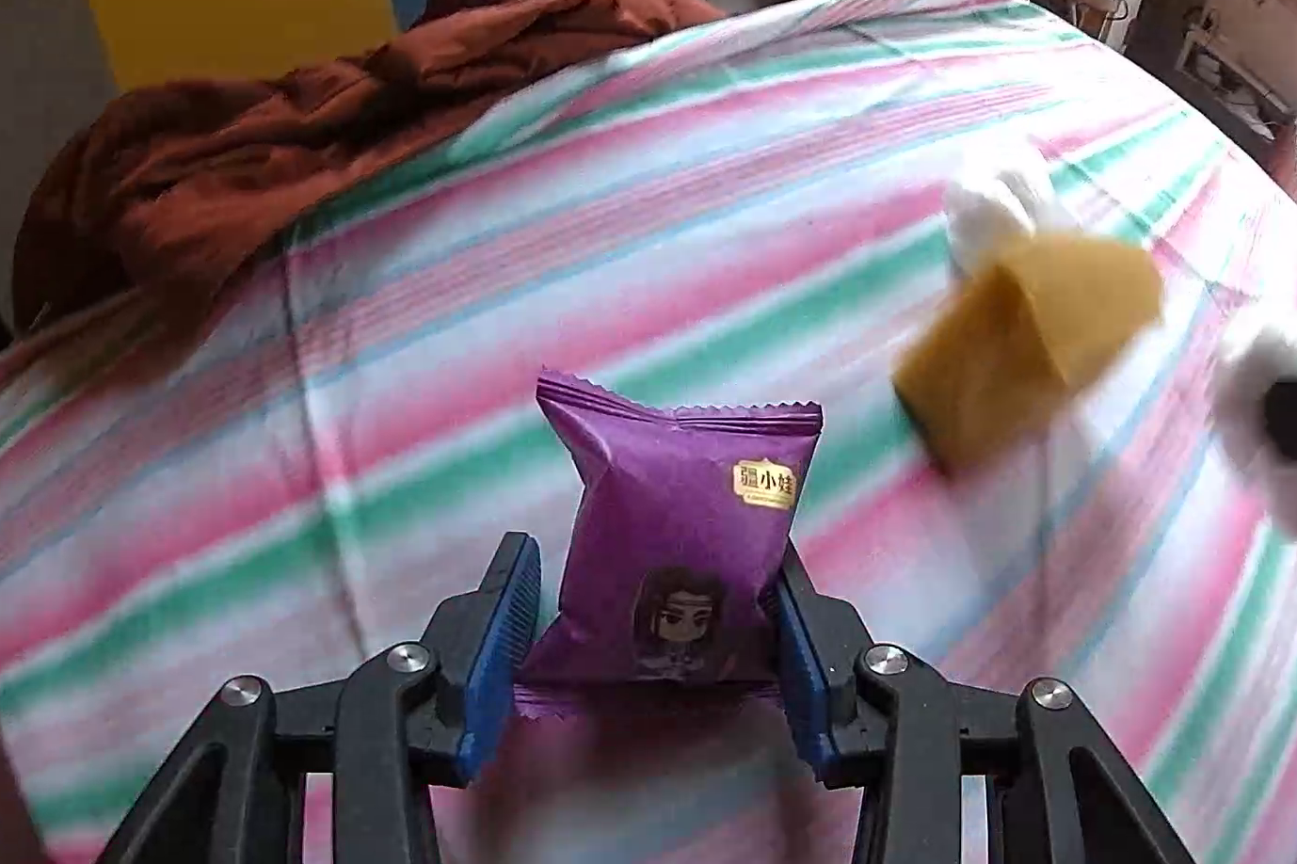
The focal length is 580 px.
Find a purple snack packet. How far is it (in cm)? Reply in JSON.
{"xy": [691, 495], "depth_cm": 9.3}
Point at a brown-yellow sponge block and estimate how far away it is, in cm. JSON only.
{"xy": [1047, 317], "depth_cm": 9.7}
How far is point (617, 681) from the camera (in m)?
0.09
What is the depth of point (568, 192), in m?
0.20
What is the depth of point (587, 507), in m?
0.09
